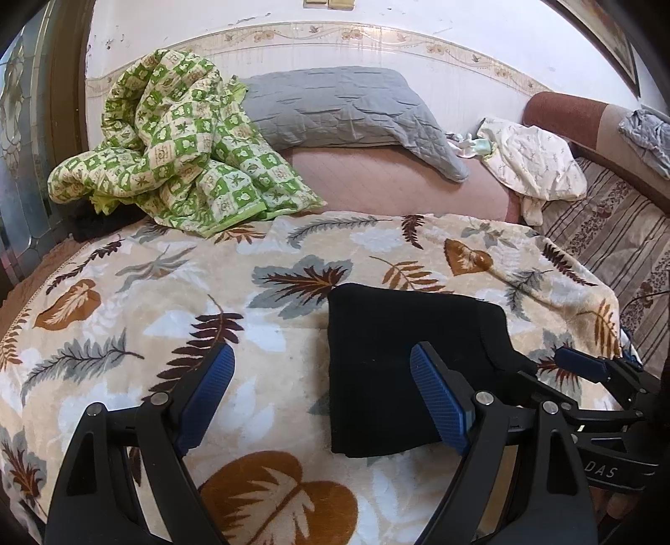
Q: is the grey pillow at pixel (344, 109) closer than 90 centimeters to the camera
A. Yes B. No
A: A
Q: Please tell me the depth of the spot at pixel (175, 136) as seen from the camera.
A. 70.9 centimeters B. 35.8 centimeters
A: B
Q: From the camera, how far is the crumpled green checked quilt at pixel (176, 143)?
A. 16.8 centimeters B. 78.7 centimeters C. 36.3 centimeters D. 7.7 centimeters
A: C
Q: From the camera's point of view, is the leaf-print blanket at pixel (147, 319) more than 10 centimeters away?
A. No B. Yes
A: B
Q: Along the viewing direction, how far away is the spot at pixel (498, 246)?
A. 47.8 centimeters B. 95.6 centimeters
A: A
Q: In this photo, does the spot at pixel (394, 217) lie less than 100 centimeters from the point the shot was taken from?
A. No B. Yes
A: B
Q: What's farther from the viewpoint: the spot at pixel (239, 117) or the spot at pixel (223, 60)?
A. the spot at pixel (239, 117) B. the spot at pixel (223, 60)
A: B
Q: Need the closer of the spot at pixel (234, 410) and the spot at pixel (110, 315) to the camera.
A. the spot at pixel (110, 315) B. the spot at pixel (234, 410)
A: B
